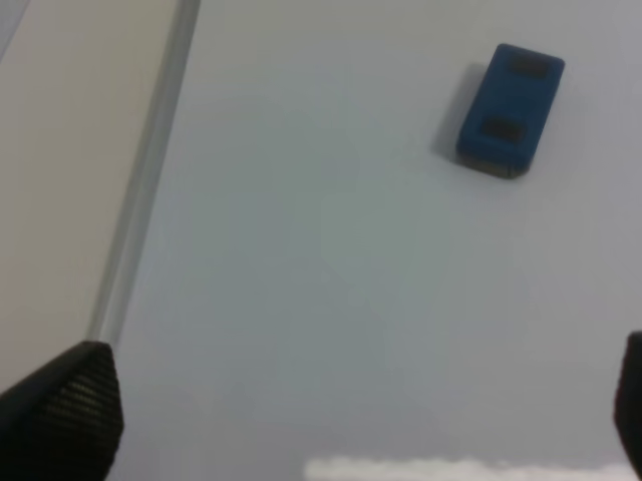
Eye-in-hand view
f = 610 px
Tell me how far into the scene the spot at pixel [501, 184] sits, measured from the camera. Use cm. 45.3
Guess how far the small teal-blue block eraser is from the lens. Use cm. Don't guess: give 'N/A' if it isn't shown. 44.7
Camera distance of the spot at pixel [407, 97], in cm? 48.8
